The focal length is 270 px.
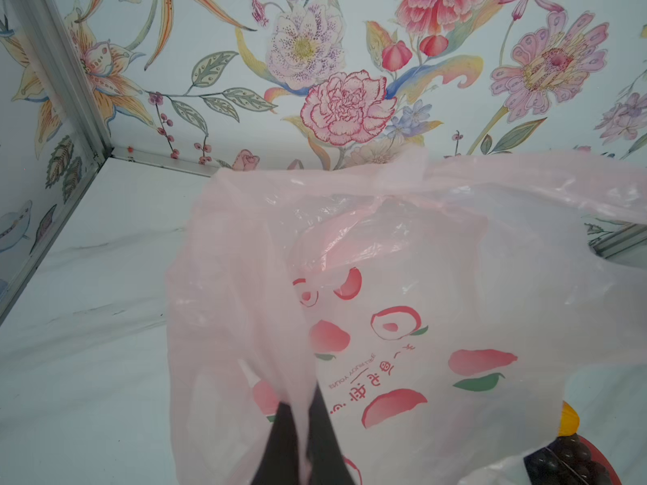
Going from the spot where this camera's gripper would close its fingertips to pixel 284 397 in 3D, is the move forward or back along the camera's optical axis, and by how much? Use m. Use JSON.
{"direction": "back", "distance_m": 0.019}

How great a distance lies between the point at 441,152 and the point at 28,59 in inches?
26.49

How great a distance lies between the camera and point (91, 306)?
1.118 ft

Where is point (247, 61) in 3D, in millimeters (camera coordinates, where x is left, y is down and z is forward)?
(116, -258, 400)

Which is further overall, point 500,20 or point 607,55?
point 607,55

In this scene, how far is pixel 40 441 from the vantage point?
267mm

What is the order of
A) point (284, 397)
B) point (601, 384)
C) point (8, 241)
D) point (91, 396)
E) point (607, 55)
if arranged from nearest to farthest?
point (284, 397) < point (91, 396) < point (8, 241) < point (607, 55) < point (601, 384)

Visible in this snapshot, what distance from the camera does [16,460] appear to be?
10.05 inches

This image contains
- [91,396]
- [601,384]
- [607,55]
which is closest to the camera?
[91,396]

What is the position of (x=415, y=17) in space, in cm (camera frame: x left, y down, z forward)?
(-12.3, -28.3, 37.0)

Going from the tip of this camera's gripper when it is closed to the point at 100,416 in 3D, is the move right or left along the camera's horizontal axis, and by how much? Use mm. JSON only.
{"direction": "left", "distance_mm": 246}

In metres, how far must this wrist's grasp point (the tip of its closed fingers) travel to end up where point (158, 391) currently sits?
0.320

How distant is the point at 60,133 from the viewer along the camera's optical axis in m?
0.411

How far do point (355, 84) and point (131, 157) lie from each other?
0.438 metres

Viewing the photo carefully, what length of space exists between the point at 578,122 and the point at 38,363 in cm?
87.4

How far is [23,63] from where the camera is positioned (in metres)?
0.332

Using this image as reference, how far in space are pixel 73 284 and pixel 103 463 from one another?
8.33 inches

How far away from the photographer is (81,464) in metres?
0.269

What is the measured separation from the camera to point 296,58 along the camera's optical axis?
40.1cm

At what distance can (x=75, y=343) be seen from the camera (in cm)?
31.6

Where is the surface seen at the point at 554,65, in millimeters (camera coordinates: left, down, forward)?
(-343, -249, 430)

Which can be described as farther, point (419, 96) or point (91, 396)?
point (419, 96)

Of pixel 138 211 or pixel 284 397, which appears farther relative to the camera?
pixel 138 211

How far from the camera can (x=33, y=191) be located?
381 millimetres

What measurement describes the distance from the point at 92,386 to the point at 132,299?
0.104 meters

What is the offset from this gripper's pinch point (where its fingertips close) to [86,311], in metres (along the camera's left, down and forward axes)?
(0.306, 0.036, 0.240)

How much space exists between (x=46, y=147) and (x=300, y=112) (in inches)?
16.09
